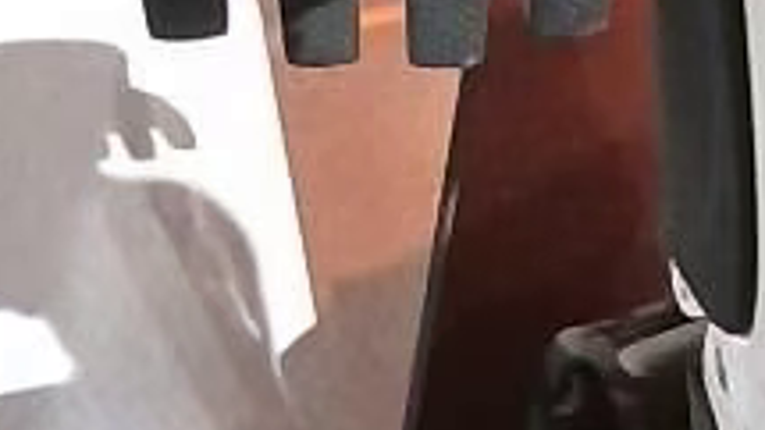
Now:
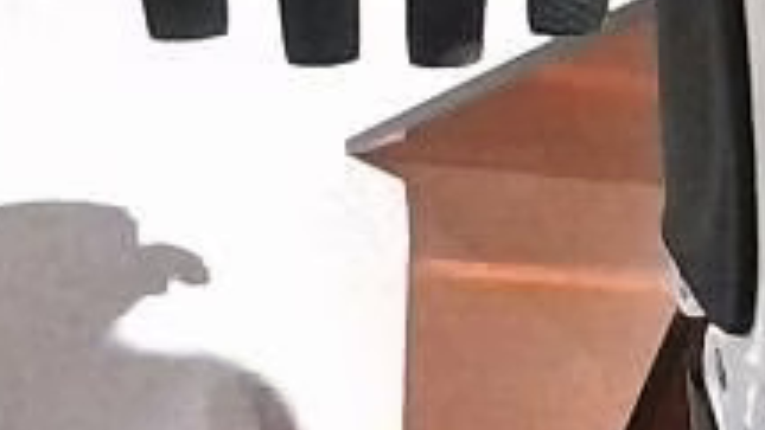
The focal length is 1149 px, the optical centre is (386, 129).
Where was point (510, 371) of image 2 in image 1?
[385, 114]
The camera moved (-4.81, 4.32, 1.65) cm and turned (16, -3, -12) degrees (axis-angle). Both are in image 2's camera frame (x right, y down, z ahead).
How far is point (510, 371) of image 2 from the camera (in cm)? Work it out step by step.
In image 1: (385, 114)
Lens distortion: small
Corrected for the turn = (385, 114) rotated by (-16, 3, 12) degrees = (415, 447)
Shift in x = 415 − 510 = -95 px
Pixels from centre = 415 − 386 = 29 px
Depth = (focal length × move right − pixels from centre × move ahead) / shift = (1149 × (-4.81) − 29 × 1.65) / (-95) = (-5526.69 − 47.85) / (-95) = -5574.54 / (-95) = 58.7 cm
